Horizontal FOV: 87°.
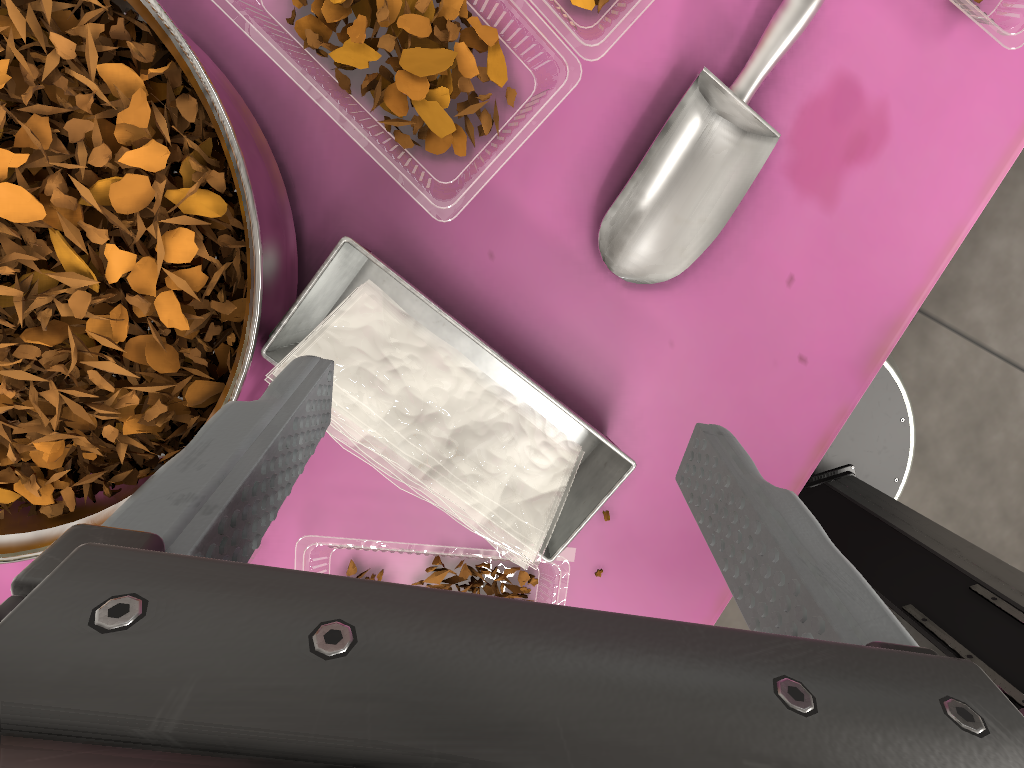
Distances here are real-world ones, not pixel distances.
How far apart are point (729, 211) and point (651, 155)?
0.066 m

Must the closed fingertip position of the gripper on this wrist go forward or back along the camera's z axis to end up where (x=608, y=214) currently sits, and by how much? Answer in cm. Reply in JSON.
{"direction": "forward", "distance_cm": 21.5}

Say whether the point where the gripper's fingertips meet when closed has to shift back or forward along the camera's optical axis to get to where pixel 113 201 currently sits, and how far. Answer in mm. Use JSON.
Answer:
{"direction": "forward", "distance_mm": 125}

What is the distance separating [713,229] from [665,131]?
0.073 meters

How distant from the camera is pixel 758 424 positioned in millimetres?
427

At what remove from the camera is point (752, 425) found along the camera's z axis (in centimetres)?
42.7

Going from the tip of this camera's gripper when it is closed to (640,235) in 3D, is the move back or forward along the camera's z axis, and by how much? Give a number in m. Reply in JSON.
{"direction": "forward", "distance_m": 0.239}

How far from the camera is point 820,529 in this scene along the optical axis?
0.114 metres

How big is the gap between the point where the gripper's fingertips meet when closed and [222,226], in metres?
0.256

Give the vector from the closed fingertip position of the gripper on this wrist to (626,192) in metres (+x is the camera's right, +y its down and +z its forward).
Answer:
(0.077, -0.141, 0.214)

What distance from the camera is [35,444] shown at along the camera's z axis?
0.306 m

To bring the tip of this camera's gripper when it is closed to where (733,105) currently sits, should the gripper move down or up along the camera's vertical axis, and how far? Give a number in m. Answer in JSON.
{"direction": "up", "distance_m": 0.194}

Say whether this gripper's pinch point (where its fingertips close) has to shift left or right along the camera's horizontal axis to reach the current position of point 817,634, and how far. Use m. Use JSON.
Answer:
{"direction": "right", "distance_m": 0.052}

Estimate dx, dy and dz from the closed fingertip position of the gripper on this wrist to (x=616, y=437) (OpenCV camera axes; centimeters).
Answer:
(8.2, 3.1, 27.3)

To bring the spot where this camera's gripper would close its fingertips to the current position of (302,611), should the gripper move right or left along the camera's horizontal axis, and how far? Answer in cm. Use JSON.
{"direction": "left", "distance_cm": 2.3}

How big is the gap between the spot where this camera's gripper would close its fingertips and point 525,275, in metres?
0.261

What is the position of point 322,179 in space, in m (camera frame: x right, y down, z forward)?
(-0.133, -0.144, 0.379)

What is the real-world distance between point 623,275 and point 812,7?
19.6cm

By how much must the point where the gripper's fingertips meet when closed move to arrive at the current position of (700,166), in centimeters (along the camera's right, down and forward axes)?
(13.3, -16.5, 22.9)

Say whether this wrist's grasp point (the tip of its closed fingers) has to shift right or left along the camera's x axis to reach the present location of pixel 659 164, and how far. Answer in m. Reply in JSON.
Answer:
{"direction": "right", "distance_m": 0.101}
